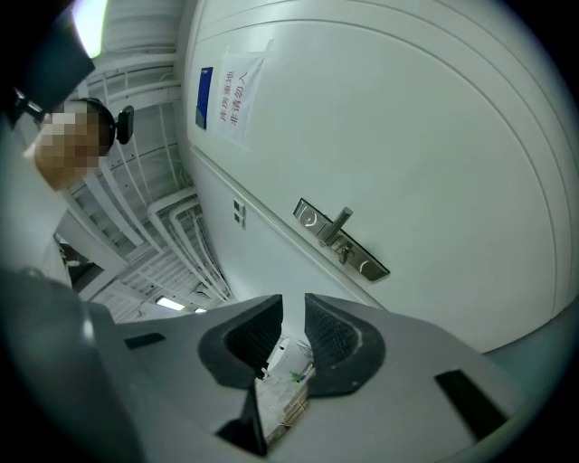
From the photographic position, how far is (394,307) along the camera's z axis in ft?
1.382

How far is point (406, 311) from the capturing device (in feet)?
1.292

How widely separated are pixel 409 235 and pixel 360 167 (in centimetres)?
21.3

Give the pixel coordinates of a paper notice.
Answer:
[232, 91]

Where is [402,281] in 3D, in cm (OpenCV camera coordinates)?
(36.2, 17.2, 35.8)

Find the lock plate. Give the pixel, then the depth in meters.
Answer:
[341, 240], 0.425 meters

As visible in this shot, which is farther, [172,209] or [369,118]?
[172,209]

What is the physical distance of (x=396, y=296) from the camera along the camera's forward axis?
0.396 metres

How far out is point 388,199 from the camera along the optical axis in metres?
0.282

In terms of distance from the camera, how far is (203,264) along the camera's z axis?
2299mm

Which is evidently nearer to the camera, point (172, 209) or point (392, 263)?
point (392, 263)

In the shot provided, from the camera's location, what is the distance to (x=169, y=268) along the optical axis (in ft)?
6.843

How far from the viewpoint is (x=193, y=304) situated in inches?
137.70

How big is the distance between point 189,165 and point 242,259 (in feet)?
3.551

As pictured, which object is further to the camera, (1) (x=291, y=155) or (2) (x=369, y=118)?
(1) (x=291, y=155)

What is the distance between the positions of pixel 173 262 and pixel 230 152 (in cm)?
268.7

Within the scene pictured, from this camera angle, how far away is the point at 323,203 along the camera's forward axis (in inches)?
15.91

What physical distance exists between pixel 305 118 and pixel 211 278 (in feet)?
11.619

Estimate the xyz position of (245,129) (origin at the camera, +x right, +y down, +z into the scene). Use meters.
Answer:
(-0.166, -0.365, 0.426)
